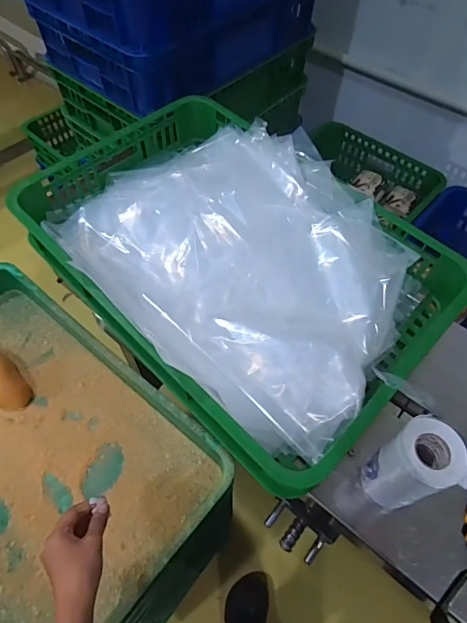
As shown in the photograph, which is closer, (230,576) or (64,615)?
(64,615)

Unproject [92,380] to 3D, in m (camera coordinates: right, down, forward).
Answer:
(-0.253, 0.123, 0.750)

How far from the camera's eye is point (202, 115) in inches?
30.56

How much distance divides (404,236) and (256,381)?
321 millimetres

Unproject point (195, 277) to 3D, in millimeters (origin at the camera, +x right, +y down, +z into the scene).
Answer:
(-59, -53, 637)

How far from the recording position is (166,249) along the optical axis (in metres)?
0.658

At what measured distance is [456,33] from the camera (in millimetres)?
1072

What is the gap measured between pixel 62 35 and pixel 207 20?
1.052 feet

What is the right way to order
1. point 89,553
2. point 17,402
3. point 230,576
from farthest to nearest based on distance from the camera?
point 230,576 > point 17,402 > point 89,553

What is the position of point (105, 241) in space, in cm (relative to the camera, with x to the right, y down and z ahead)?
(-20.7, -11.4, 67.3)

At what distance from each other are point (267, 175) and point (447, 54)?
0.815 meters

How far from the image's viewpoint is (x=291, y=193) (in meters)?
0.699

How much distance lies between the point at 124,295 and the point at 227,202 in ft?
0.776

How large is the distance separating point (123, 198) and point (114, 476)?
457mm

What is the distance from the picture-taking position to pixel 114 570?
592 mm

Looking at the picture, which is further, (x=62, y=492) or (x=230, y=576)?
(x=230, y=576)

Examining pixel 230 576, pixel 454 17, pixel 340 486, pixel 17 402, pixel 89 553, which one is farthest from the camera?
pixel 230 576

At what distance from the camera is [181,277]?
63.6 centimetres

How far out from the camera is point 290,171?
0.696 m

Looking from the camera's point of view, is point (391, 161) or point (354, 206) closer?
point (354, 206)

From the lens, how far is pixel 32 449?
27.06 inches

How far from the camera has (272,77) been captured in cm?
107.0

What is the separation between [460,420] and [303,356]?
0.775 feet
